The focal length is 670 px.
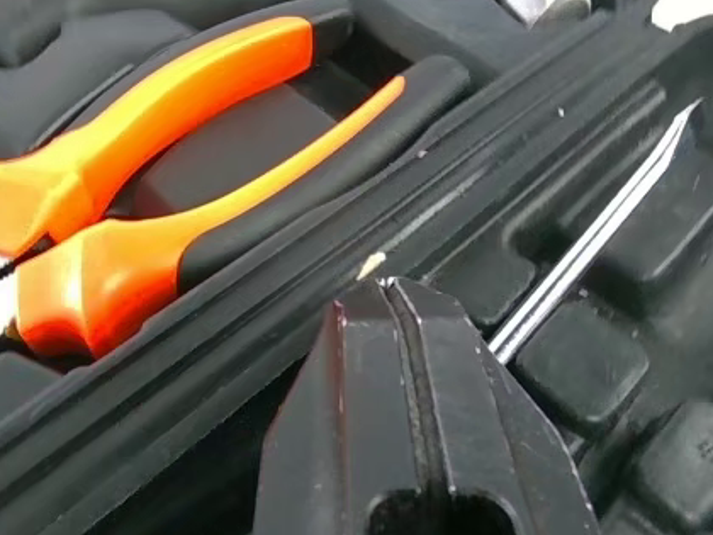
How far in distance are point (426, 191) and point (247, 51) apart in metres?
0.054

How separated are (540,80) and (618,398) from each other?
0.071m

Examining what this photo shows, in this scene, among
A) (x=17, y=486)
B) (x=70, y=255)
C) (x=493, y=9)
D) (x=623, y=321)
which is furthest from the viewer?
(x=493, y=9)

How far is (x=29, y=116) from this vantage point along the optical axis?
12.9 centimetres

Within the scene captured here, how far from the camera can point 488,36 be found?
160mm

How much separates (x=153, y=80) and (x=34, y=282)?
5.2 centimetres

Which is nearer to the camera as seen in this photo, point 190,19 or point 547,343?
point 547,343

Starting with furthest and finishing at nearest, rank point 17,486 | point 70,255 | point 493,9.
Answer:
point 493,9
point 70,255
point 17,486

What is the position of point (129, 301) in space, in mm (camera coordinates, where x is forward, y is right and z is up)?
(106, -36, -5)

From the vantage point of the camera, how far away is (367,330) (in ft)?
0.264

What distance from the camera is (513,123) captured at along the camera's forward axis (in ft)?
0.447

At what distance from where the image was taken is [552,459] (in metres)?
0.063

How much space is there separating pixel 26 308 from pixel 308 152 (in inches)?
2.23

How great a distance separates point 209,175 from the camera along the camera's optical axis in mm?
132

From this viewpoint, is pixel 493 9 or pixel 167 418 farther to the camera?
pixel 493 9

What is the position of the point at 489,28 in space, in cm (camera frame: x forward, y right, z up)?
(16.3, 3.2, 5.8)

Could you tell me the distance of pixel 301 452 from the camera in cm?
6.2

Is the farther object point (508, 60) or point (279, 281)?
point (508, 60)

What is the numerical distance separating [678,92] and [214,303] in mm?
124

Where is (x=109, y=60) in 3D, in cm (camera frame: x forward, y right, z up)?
(14.3, -5.4, 4.5)

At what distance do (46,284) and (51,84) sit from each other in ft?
0.176

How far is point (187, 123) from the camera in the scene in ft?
0.459

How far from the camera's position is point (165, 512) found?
9.1cm
